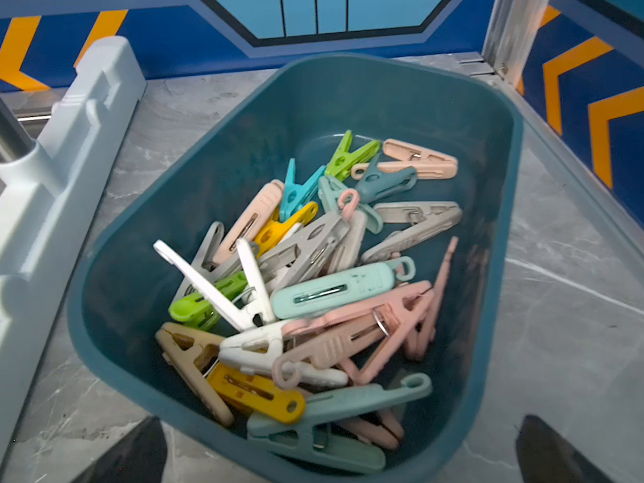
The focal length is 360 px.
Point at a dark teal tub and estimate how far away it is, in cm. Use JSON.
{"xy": [325, 96], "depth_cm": 28.7}
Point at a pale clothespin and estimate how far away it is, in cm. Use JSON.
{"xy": [431, 217], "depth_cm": 23.3}
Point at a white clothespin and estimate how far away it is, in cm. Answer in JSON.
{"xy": [257, 299], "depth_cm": 18.2}
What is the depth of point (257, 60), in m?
0.43
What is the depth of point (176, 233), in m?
0.19
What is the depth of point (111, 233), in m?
0.16
